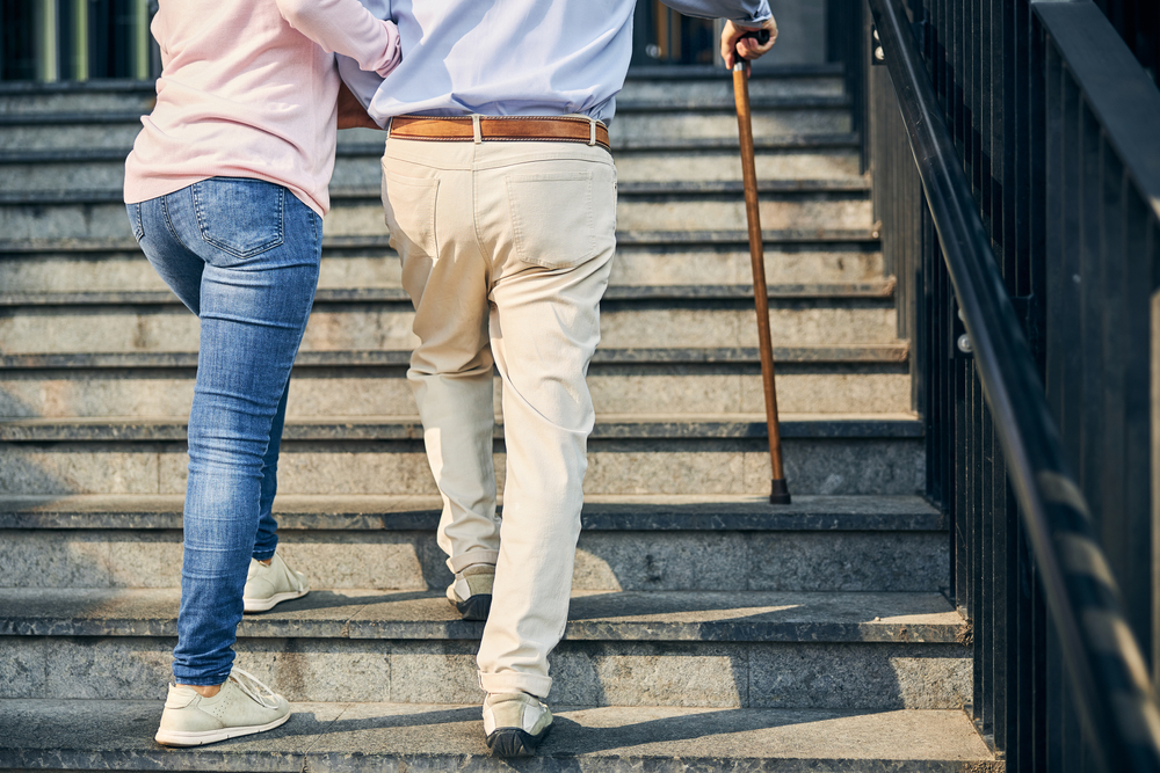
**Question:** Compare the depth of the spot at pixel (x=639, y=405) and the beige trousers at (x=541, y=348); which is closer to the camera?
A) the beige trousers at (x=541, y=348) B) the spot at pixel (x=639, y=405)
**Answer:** A

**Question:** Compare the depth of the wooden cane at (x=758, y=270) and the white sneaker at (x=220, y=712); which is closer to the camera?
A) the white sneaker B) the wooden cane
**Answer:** A

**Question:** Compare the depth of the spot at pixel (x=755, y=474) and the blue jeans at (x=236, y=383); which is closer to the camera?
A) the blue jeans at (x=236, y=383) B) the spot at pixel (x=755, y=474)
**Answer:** A

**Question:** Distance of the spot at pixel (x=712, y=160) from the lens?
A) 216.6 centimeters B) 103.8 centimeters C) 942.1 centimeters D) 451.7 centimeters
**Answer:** D

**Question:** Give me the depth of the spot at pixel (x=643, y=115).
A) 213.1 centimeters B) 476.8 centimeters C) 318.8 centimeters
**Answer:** B

